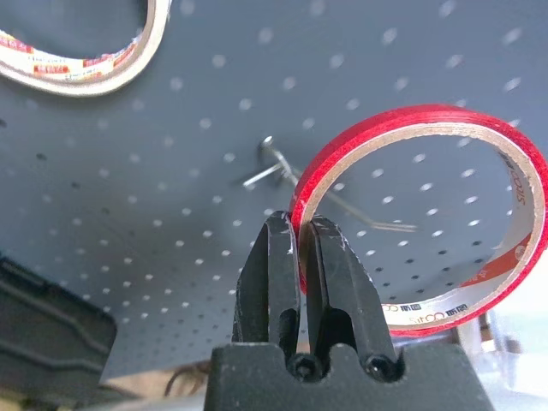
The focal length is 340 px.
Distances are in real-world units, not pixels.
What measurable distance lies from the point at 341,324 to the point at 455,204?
0.189 metres

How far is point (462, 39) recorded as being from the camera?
160 mm

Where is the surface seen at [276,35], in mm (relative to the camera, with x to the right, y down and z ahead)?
(3, -78, 156)

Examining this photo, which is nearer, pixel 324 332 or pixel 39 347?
pixel 324 332

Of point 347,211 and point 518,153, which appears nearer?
point 518,153

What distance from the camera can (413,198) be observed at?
22.6cm

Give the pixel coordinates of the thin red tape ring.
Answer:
[420,218]

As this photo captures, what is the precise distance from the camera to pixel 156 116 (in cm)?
18.1

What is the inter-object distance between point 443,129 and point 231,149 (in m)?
0.120

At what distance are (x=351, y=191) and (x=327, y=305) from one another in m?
0.148

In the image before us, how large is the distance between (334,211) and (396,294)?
0.416 ft

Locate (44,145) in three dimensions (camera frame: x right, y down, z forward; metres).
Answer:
(-0.128, -0.033, 0.192)

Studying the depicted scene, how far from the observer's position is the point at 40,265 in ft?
0.872

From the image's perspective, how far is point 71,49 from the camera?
154mm

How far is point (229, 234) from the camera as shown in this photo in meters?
0.245

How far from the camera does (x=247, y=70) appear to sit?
16.6cm

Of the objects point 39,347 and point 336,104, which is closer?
point 336,104

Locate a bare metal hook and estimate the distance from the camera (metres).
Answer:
(282, 167), 0.199 metres

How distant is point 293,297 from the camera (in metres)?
0.084
